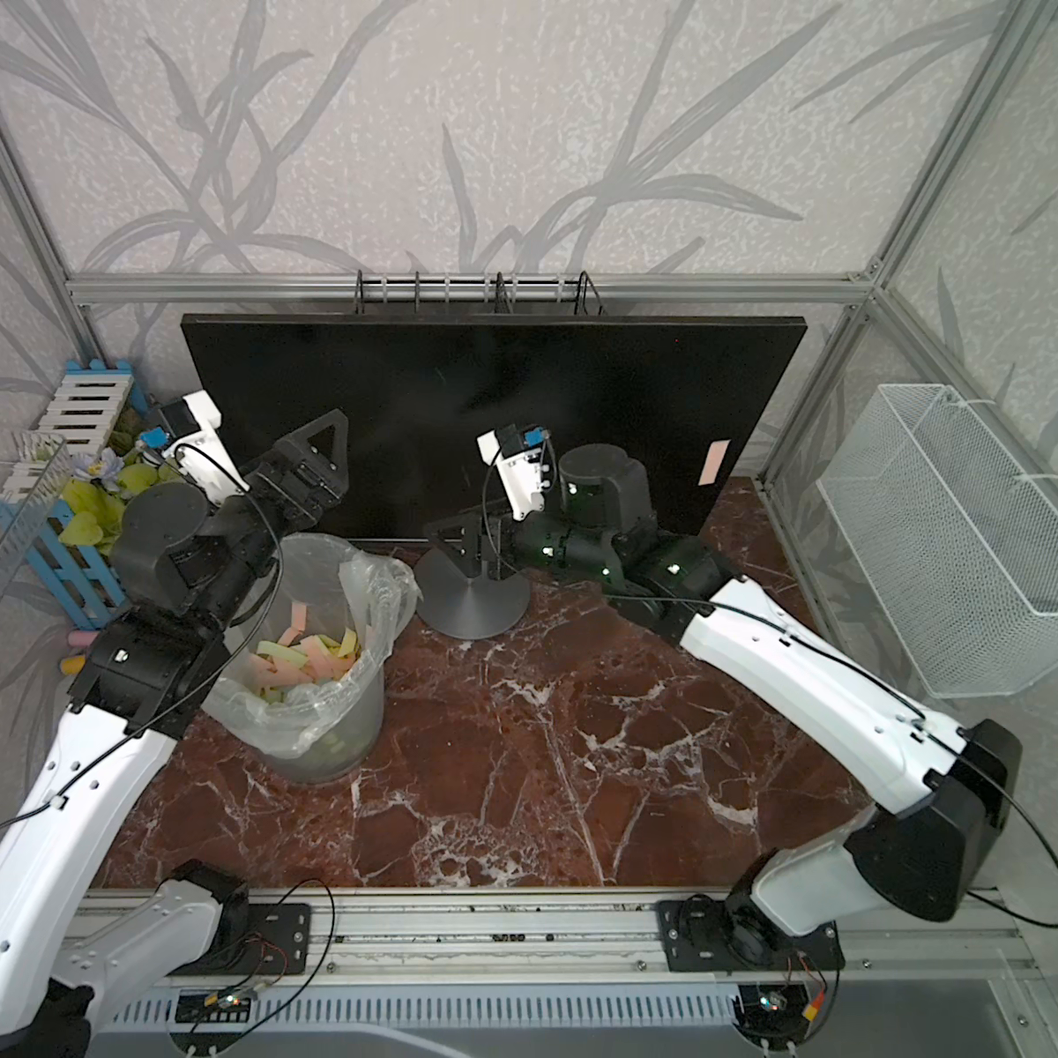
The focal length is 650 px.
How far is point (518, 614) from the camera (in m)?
1.032
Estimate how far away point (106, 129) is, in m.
0.813
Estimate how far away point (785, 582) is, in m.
1.088
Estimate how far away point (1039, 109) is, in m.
0.727
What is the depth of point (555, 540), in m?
0.608
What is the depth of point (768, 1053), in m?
0.683
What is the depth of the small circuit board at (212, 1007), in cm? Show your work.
Real size ≈ 8.3 cm
Opposite edges: (174, 1007), (250, 1007)
Size in pixels = 250 - 174 = 76 px
Distance from the camera = focal length · real size / size in pixels = 650 · 8.3 / 76 = 71.0 cm
